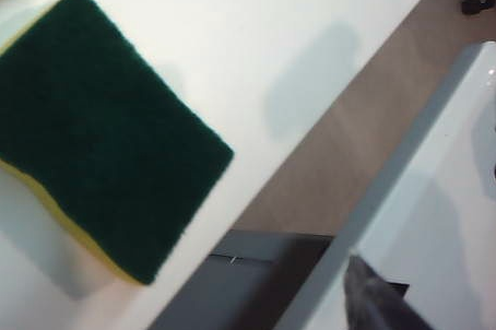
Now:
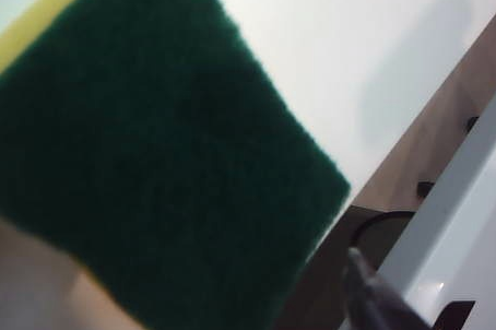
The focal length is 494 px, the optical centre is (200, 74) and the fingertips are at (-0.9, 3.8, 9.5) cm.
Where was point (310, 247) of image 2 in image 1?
[206, 191]
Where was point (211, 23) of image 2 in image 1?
[114, 43]
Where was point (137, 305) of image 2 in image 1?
[76, 213]
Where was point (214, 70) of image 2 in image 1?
[117, 69]
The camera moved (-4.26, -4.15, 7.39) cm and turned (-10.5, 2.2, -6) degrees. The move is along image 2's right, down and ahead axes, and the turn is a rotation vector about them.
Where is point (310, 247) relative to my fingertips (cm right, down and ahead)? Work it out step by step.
Same point in image 1: (206, 191)
Lens distortion: small
Without the rotation = (206, 191) rotated by (10.5, -2.2, 6) degrees = (180, 98)
Parallax in y = 98 − 247 = -149 px
Pixels from centre = 98 − 74 = 24 px
Depth = (focal length × move down − pixels from centre × move ahead) / parallax = (494 × (-4.15) − 24 × 7.39) / (-149) = (-2050.1 − 177.36) / (-149) = -2227.46 / (-149) = 14.9 cm
Right of the camera = (x − centre x) × depth / focal length = (310 − 200) × 14.9 / 494 = 3.3 cm
Down from the camera = (y − centre y) × depth / focal length = (247 − 74) × 14.9 / 494 = 5.2 cm
Offset = (right, down, depth) − fingertips = (3.3, 5.2, 14.9) − (-0.9, 3.8, 9.5) = (4.2, 1.4, 5.4) cm
Would the fingertips close on that exact spot? no
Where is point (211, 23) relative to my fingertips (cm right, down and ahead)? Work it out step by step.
Same point in image 1: (114, 43)
Lens distortion: small
Without the rotation = (114, 43) rotated by (10.5, -2.2, 6) degrees = (100, -61)
Parallax in x = 100 − 211 = -111 px
Pixels from centre = 100 − 200 = -100 px
Depth = (focal length × move right − pixels from centre × move ahead) / parallax = (494 × (-4.26) − (-100) × 7.39) / (-111) = (-2104.44 − (-739)) / (-111) = -1365.44 / (-111) = 12.3 cm
Right of the camera = (x − centre x) × depth / focal length = (211 − 200) × 12.3 / 494 = 0.3 cm
Down from the camera = (y − centre y) × depth / focal length = (23 − 74) × 12.3 / 494 = -1.3 cm
Offset = (right, down, depth) − fingertips = (0.3, -1.3, 12.3) − (-0.9, 3.8, 9.5) = (1.2, -5.1, 2.8) cm
Would the fingertips close on that exact spot? no
